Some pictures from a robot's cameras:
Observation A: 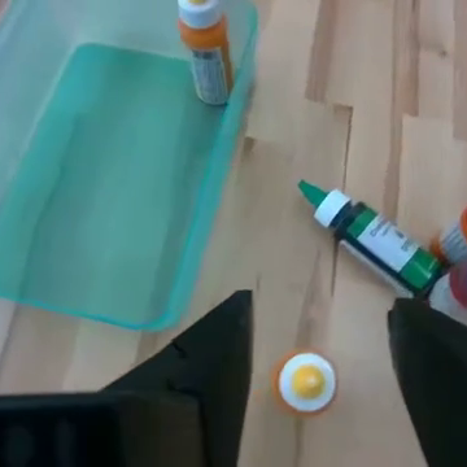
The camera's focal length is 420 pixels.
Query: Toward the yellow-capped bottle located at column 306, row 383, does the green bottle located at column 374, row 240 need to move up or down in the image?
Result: Down
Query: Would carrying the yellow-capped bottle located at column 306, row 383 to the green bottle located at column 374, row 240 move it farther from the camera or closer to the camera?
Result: Farther
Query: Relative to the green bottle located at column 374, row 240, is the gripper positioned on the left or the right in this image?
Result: Left
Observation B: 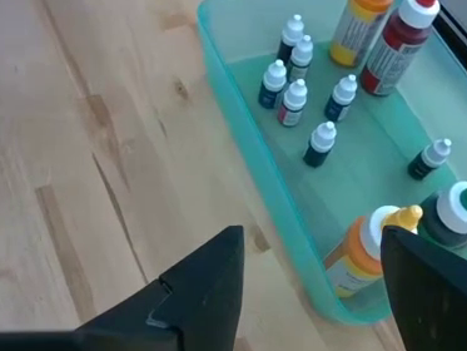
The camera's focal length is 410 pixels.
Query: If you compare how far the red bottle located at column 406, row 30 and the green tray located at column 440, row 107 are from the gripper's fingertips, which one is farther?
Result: The green tray
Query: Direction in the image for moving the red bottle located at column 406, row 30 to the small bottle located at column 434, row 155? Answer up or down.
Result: Down
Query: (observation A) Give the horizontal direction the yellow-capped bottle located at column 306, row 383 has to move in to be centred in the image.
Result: Left
